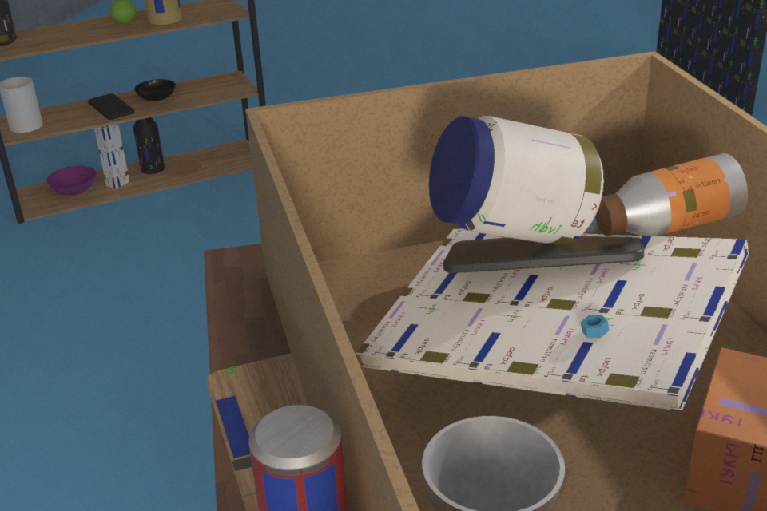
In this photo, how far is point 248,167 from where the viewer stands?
256.4 centimetres

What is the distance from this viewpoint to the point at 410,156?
926 mm

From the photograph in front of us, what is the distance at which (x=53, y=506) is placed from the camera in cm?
157.0

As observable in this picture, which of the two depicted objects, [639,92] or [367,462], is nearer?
[367,462]

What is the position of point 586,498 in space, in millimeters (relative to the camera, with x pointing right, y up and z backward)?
(141, -170, -682)

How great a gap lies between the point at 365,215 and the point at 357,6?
2.90 meters

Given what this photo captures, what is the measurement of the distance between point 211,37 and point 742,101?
182.0cm

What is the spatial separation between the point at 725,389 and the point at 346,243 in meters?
0.41

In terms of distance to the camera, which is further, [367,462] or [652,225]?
[652,225]

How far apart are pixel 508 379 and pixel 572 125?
0.37 m

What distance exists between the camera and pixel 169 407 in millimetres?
1766

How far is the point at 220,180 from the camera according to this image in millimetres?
2523

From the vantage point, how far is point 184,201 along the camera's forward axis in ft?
7.97

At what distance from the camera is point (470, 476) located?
656mm

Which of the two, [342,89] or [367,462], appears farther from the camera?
[342,89]

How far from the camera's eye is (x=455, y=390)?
787mm

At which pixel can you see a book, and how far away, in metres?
(548, 312), 0.707 metres

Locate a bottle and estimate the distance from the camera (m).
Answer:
[675, 198], 0.731 m

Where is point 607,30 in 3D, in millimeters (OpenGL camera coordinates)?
(773, 776, -3372)
